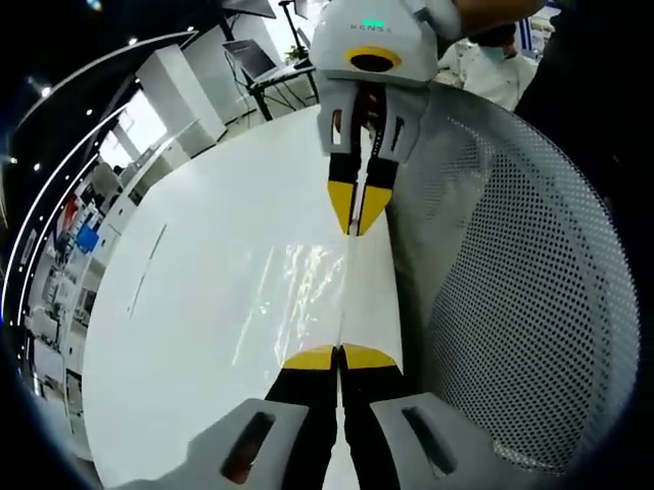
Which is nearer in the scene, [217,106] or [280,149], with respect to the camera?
[280,149]

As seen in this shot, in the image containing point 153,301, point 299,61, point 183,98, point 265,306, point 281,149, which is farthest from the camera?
point 183,98

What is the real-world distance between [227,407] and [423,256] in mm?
293

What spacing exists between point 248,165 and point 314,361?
0.52m

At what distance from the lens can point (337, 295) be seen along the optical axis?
231 mm

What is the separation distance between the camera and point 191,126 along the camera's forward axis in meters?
3.00

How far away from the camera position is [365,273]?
23.7cm

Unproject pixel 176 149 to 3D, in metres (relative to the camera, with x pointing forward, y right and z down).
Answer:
(2.355, -2.327, -1.436)

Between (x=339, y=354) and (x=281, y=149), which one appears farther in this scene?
(x=281, y=149)

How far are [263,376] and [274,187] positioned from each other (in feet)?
1.05

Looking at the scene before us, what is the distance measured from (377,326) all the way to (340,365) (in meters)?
0.11

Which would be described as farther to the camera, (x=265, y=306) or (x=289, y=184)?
(x=289, y=184)

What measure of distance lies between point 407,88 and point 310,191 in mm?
255

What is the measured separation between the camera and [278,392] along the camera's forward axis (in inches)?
2.49

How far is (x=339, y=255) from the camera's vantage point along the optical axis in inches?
10.23

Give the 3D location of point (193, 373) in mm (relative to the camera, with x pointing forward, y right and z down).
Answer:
(217, -194, 177)

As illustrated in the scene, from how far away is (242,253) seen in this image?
0.31 m

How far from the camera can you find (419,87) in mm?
103

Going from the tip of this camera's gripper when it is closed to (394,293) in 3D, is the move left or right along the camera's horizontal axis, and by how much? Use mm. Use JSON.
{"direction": "right", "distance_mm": 66}

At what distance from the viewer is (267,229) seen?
0.33 metres

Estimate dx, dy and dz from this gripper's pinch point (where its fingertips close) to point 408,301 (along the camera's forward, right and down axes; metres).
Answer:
(0.091, 0.082, 0.008)

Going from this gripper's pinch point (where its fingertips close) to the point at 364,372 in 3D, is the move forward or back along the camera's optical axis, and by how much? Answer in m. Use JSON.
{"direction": "back", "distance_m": 0.046}

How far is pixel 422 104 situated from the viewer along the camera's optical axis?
11.6cm

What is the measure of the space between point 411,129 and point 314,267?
188 mm

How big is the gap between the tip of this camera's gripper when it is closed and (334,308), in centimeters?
10.0

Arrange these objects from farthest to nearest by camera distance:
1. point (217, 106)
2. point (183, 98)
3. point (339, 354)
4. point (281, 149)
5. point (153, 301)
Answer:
1. point (217, 106)
2. point (183, 98)
3. point (281, 149)
4. point (153, 301)
5. point (339, 354)

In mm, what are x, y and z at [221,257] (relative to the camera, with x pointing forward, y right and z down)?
(325, -185, 19)
